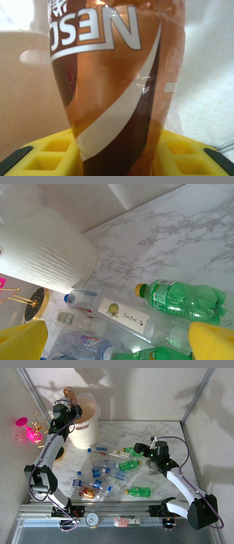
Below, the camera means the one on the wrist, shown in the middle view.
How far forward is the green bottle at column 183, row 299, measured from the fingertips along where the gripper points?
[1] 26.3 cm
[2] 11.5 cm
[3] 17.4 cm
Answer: [2]
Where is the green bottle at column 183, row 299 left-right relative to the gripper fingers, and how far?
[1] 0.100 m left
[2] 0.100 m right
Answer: [2]
